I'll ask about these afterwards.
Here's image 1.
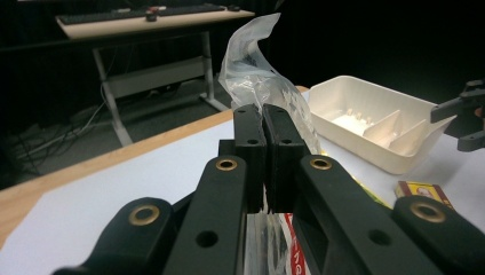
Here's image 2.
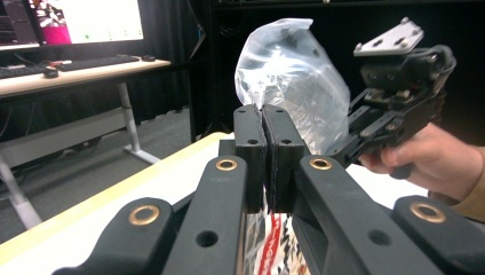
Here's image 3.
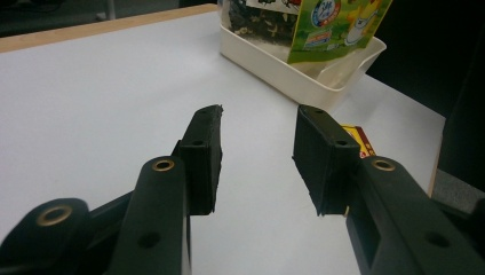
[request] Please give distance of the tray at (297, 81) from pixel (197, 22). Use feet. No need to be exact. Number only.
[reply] 1
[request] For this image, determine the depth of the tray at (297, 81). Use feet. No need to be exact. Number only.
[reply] 1
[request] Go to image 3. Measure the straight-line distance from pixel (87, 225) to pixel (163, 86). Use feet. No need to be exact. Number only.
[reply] 1
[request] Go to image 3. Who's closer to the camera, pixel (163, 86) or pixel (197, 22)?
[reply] pixel (163, 86)
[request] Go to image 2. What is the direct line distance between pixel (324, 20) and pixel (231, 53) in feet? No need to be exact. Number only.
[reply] 2
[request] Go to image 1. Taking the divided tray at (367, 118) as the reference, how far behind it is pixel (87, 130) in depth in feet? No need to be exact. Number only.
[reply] 4
